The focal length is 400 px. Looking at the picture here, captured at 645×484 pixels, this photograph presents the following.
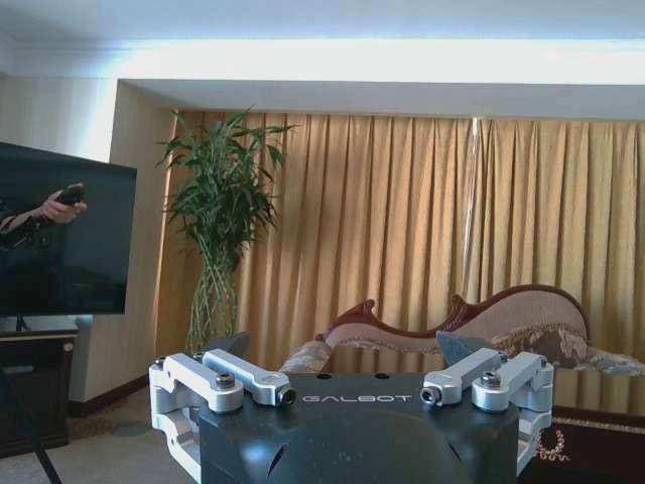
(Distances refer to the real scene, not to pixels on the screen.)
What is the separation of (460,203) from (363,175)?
2.612ft

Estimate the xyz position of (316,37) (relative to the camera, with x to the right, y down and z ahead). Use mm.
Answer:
(-44, -1307, 2468)

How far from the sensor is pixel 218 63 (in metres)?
2.597

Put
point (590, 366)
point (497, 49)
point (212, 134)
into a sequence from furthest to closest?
point (212, 134) → point (497, 49) → point (590, 366)

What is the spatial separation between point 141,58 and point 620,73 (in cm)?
297.5

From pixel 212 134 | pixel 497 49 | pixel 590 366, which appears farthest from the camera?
pixel 212 134

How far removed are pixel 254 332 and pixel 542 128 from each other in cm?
277.0

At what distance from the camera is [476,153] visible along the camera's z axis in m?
3.121

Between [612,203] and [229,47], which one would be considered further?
[612,203]

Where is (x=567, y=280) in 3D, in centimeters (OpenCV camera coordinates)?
(185.4, 25.6, 300.1)

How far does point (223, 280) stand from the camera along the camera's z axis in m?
2.618

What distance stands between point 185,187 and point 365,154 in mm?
1443

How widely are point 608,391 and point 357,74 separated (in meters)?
2.095

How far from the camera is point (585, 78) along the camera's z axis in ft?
7.488

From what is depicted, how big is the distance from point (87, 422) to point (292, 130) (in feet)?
8.433

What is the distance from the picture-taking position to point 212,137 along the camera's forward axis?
2717 mm

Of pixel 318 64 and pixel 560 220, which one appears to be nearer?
pixel 318 64

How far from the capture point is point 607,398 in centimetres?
105.7

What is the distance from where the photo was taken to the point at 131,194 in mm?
2556

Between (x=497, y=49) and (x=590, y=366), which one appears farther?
(x=497, y=49)

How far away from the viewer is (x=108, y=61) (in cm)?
270.6

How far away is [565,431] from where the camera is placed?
97.1 cm

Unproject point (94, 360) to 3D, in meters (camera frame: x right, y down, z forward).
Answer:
(-1.549, 0.764, 2.658)
